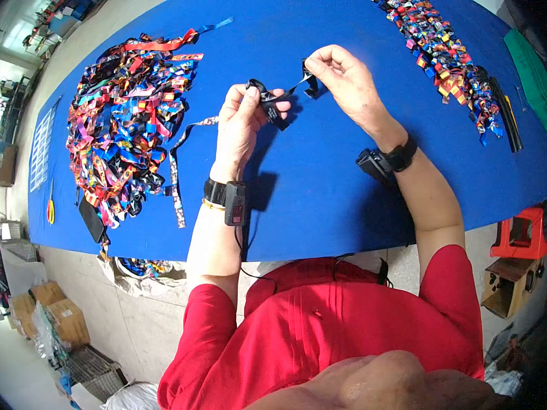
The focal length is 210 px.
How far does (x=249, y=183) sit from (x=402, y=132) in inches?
11.17

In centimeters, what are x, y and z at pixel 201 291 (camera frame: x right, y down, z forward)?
(-11.5, 14.3, 30.8)

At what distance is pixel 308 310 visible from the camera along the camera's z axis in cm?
25.5

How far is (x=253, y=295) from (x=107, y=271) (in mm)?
924

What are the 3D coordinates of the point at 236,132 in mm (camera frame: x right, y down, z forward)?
(-54, -106, 292)

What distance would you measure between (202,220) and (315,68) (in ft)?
0.965

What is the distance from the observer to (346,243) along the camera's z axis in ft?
1.268

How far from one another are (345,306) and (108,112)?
0.635 m

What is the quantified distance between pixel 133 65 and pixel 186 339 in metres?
0.655

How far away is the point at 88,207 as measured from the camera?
18.37 inches

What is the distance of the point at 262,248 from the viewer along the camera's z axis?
39.9 centimetres

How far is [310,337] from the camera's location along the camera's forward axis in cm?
21.7

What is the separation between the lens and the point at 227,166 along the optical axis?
1.031ft

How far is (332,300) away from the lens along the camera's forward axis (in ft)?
0.883

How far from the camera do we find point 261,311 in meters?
0.271

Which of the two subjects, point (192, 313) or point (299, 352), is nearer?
point (299, 352)

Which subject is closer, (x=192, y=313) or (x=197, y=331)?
(x=197, y=331)

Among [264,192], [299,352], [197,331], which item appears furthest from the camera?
[264,192]

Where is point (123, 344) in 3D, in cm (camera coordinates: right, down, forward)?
(-147.1, 144.2, 134.7)

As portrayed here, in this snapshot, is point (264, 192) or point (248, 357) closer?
point (248, 357)

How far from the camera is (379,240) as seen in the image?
378mm

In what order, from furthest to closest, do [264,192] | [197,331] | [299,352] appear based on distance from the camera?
[264,192] > [197,331] > [299,352]

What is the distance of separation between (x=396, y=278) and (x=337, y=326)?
1.044 meters
